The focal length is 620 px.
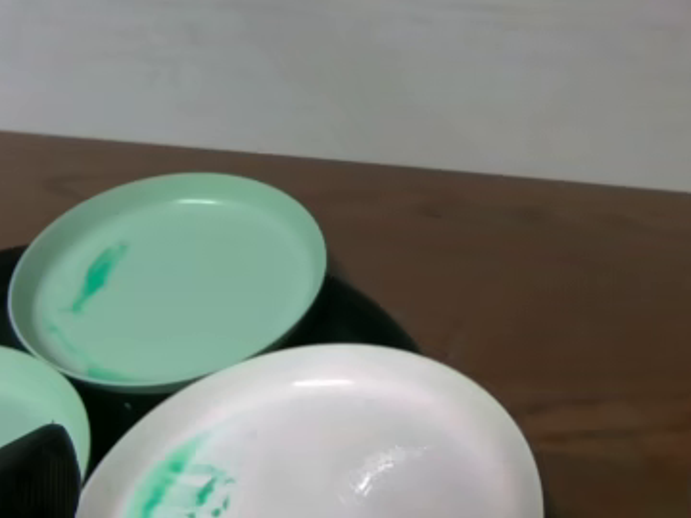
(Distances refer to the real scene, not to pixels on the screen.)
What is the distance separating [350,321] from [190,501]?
143 mm

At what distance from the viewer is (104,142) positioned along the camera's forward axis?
0.629 meters

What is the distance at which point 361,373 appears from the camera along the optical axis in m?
0.314

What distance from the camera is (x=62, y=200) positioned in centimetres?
52.6

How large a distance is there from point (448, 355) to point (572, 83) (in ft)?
1.015

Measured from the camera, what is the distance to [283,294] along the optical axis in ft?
1.247

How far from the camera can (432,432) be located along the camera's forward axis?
0.290m

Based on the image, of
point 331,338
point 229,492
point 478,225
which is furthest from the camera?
point 478,225

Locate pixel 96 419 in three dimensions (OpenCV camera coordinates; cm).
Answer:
(-12.5, 8.1, 31.9)

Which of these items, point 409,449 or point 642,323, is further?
point 642,323

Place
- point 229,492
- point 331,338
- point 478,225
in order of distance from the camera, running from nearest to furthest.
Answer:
point 229,492 → point 331,338 → point 478,225

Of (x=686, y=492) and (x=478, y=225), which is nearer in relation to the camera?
(x=686, y=492)

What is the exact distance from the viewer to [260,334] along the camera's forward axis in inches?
14.14

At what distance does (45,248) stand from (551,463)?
1.057ft

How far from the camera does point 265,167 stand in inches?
23.42

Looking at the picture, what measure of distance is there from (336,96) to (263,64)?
72 mm

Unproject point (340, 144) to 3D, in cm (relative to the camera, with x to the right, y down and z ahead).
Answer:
(-0.4, -11.0, 60.2)

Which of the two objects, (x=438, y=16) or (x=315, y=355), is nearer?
(x=315, y=355)

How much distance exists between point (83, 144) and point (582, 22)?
18.89 inches

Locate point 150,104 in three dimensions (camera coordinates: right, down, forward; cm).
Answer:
(-18.7, -14.9, 60.6)

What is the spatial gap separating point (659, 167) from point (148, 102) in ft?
1.609

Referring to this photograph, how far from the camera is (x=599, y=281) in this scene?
0.443m

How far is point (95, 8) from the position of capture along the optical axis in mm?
565
